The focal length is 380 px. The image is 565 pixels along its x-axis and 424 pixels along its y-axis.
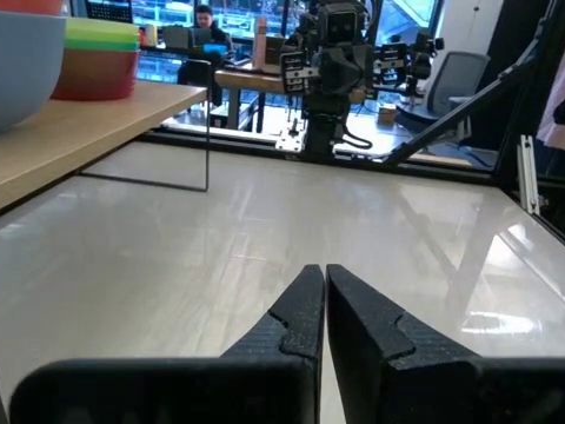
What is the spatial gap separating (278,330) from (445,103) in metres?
4.226

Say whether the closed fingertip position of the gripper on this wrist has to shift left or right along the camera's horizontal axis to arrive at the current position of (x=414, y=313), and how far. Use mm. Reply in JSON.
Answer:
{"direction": "right", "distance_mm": 123}

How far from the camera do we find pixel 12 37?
0.207 m

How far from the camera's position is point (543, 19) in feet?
2.231

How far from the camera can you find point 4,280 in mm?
359

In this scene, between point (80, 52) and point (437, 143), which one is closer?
point (80, 52)

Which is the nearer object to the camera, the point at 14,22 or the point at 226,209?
the point at 14,22

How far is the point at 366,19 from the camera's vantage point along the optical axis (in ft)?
1.909

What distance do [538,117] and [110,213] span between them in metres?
0.781

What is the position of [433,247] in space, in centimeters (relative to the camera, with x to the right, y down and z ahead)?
(20.9, 5.0, 52.1)

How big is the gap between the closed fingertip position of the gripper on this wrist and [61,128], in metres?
0.268

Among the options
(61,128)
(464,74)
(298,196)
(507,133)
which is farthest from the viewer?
(464,74)

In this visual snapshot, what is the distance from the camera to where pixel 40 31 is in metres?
0.222

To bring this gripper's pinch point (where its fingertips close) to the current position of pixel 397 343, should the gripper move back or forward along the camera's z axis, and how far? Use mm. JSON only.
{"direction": "back", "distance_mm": 47}

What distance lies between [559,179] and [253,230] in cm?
69.3

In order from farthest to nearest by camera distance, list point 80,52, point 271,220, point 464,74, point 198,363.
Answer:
point 464,74
point 271,220
point 80,52
point 198,363

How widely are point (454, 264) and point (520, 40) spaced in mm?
4489

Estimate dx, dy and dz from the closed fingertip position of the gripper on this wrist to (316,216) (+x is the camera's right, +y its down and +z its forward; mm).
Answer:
(39, -14, 462)

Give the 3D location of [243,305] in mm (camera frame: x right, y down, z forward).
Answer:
(-38, 90, 366)

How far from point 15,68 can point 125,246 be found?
0.251 m

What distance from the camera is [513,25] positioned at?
3.971 metres

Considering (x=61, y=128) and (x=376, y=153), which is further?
(x=376, y=153)

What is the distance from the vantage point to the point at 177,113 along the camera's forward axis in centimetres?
43.5

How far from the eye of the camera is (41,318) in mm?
321

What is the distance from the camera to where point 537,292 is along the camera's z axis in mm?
447

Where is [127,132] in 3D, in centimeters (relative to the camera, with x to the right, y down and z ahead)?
(-13.0, -6.7, 32.2)

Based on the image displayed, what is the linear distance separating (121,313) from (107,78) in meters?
0.230
